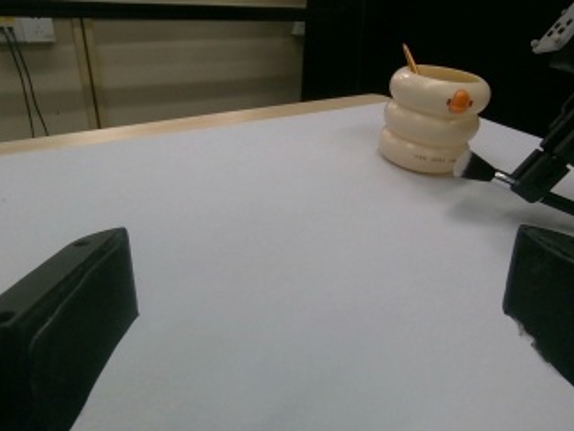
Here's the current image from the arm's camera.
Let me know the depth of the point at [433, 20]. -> Roughly 120.0 centimeters.
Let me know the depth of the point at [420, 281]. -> Roughly 27.6 centimeters.
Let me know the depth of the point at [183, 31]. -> Roughly 149.2 centimeters.
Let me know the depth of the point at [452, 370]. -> Roughly 21.4 centimeters.
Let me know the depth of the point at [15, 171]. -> Roughly 35.0 centimeters.
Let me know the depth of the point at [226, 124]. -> Roughly 50.4 centimeters.
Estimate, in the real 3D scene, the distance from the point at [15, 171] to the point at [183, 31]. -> Just about 133.3 centimeters.
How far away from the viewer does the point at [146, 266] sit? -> Looks like 26.0 centimeters.
